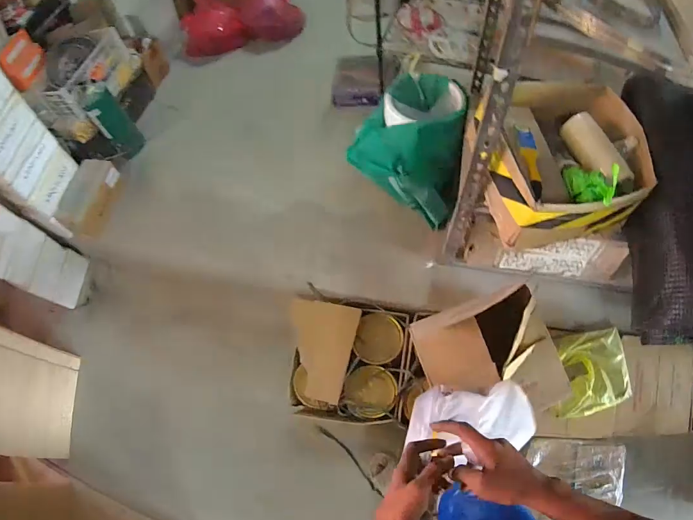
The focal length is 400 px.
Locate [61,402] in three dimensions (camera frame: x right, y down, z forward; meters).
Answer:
(-1.388, 0.674, 1.426)

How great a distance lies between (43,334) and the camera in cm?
160.2

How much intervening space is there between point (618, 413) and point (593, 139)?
2.800 ft

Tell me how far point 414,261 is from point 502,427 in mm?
769

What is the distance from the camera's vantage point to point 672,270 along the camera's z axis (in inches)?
24.22

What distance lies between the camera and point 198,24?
5.415 feet

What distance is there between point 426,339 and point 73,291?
166.7 cm

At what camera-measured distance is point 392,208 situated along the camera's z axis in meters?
1.333

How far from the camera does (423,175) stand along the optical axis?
108.8 cm

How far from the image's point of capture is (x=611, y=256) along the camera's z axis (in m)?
0.996

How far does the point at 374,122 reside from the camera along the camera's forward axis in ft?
3.761

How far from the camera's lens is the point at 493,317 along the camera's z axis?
96.0cm

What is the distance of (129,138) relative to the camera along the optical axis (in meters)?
1.512

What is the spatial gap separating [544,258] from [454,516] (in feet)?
2.638

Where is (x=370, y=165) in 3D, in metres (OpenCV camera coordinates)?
(0.064, -0.257, 1.048)

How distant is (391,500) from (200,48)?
1.965m

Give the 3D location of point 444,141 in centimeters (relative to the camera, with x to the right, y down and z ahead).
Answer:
(28.2, -35.0, 109.8)
